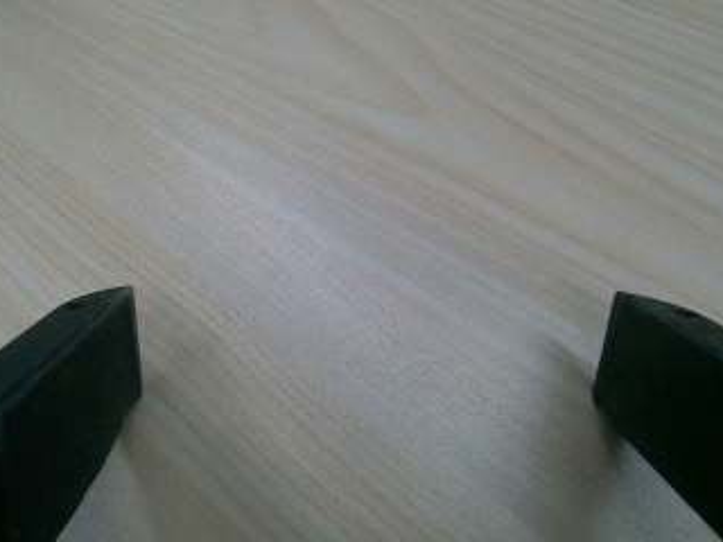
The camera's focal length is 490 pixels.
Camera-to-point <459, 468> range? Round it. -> roughly 9 centimeters
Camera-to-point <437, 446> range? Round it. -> roughly 10 centimeters
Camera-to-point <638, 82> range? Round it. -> roughly 15 centimeters
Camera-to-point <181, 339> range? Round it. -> roughly 10 centimeters
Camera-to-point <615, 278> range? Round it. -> roughly 12 centimeters
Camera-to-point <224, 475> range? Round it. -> roughly 9 centimeters
